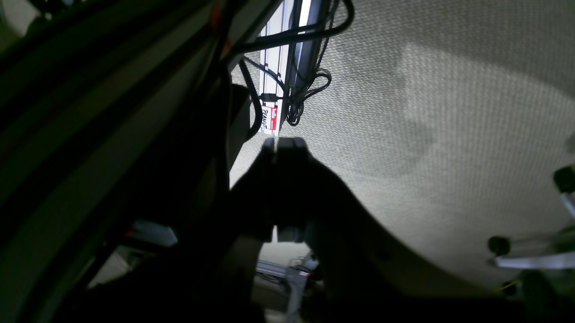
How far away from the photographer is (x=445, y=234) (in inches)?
36.76

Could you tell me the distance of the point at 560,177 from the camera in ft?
2.18

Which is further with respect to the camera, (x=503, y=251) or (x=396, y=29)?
(x=503, y=251)

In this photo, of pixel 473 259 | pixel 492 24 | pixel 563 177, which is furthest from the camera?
pixel 473 259

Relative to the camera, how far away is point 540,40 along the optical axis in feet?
1.55

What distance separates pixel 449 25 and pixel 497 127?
297 millimetres

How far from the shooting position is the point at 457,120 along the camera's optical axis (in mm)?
614

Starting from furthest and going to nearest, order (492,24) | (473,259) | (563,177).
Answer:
(473,259) → (563,177) → (492,24)

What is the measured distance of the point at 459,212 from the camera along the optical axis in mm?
836

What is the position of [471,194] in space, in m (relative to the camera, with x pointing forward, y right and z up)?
(0.771, 0.579, -0.104)

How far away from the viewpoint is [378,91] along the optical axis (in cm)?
60.4

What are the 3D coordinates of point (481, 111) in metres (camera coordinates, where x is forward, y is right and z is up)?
(0.588, 0.466, 0.123)

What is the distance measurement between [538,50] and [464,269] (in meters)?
0.96

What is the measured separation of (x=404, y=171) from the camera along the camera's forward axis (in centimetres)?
76.1

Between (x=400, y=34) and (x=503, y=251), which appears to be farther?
(x=503, y=251)

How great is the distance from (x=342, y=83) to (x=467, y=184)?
0.51 meters

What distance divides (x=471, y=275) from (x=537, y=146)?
759mm

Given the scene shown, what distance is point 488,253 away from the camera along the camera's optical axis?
967 millimetres

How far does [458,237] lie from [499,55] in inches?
27.71

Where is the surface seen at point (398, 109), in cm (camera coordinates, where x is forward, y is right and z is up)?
(62.7, 28.2, 13.3)

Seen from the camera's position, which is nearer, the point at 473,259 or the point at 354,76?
the point at 354,76

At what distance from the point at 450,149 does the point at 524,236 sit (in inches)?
20.44

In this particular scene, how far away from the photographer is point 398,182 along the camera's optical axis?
796 mm
